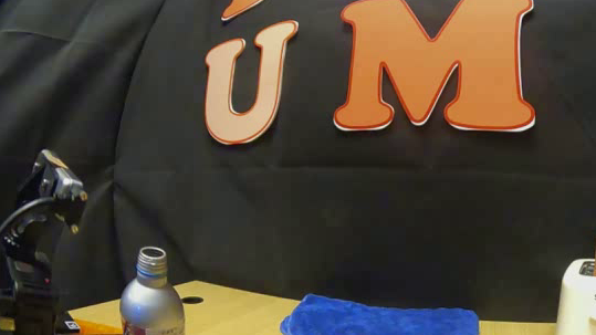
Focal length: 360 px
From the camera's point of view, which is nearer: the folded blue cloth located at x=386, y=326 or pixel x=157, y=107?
Comparing how far the folded blue cloth located at x=386, y=326 and pixel x=157, y=107 are from the camera, the nearer is the folded blue cloth located at x=386, y=326.
